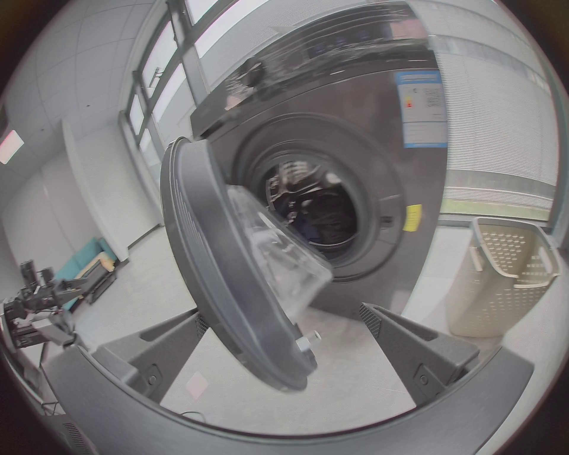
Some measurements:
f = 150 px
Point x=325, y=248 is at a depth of 18.5 inches.
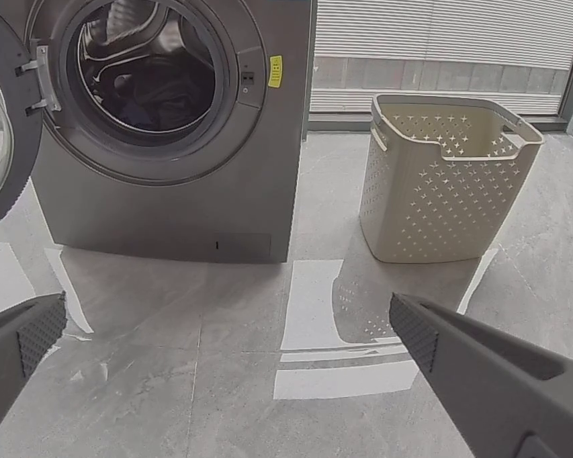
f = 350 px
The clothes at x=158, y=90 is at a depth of 25.7 inches.
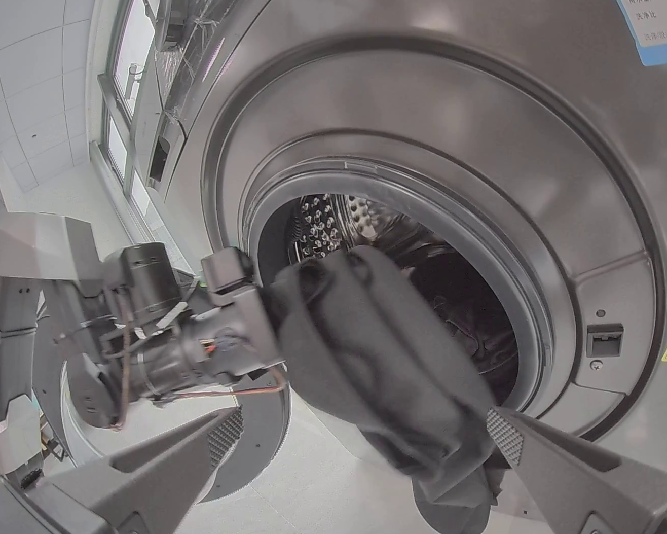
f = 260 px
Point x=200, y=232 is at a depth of 13.6 inches.
